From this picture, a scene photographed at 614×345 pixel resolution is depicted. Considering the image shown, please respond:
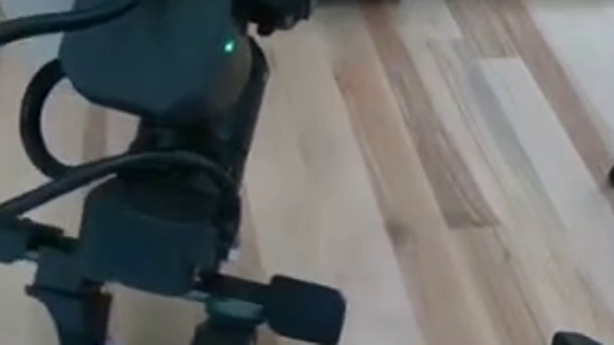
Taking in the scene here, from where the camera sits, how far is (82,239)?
0.279 m

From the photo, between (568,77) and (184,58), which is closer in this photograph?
(184,58)

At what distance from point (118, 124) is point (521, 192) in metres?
0.295

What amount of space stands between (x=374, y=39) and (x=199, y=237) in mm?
382

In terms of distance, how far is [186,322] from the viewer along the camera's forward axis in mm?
398

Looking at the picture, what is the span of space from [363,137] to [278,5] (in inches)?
8.64

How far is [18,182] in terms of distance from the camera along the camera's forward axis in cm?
46.0

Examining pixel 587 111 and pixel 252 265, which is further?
pixel 587 111

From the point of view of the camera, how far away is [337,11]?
636 millimetres

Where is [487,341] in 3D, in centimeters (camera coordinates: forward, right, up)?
(40.8, 11.0, -10.3)

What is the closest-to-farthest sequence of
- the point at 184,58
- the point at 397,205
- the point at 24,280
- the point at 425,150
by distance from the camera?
the point at 184,58
the point at 24,280
the point at 397,205
the point at 425,150

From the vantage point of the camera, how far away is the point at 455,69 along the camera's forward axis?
0.596m

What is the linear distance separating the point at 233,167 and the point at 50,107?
23.5 cm

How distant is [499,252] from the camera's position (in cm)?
45.8

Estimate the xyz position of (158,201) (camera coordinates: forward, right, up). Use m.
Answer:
(0.280, -0.059, -0.012)

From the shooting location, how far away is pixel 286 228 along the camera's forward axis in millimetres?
455

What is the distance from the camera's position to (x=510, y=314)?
16.68 inches

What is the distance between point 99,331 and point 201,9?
168 mm

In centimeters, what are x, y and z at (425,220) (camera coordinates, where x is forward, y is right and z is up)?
(47.2, 8.2, -3.4)

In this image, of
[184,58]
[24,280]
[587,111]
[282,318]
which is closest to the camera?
[184,58]

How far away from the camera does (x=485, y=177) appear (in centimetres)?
50.8

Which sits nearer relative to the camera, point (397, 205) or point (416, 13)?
point (397, 205)

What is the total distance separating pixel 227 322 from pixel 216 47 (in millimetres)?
131
